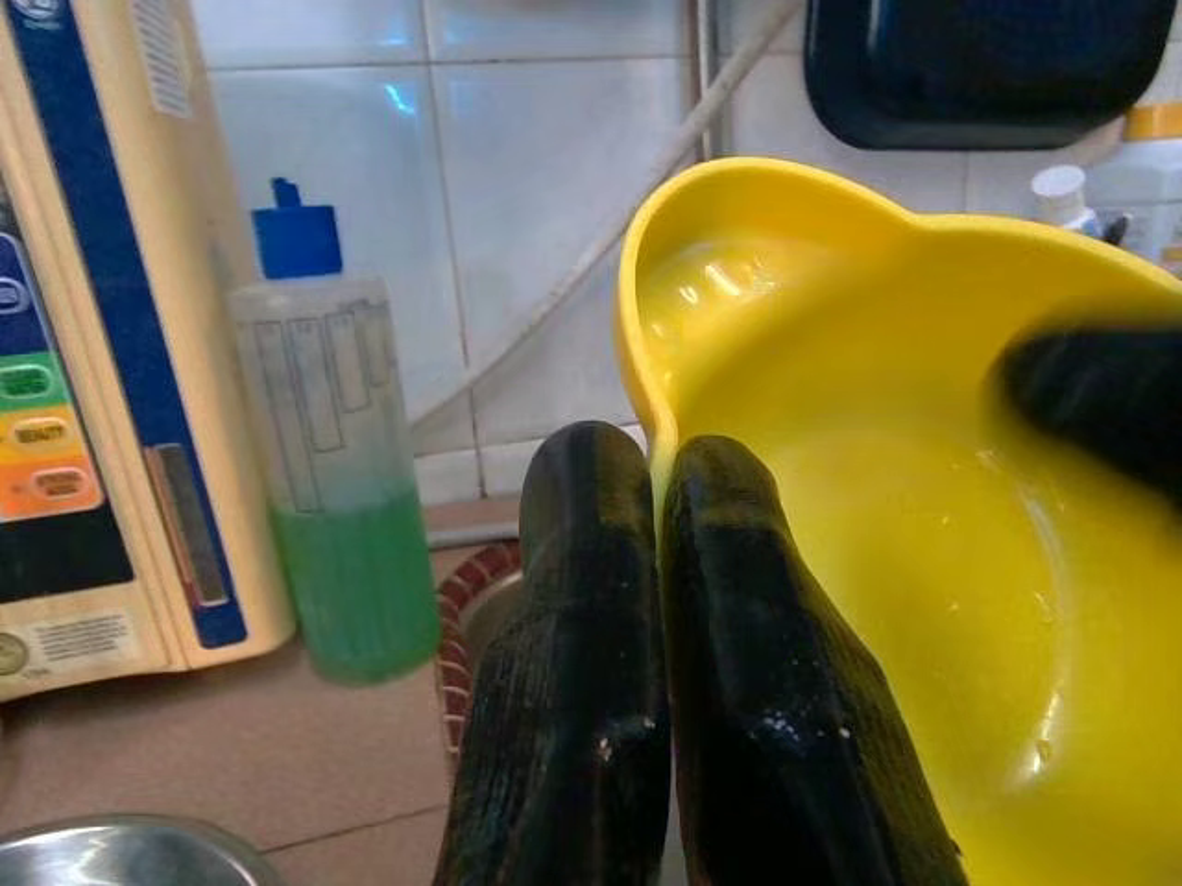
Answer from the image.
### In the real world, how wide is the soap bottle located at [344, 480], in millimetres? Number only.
56

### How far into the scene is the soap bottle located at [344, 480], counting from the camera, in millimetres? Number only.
286

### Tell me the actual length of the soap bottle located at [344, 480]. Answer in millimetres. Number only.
206

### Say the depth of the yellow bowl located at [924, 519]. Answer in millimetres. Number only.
155

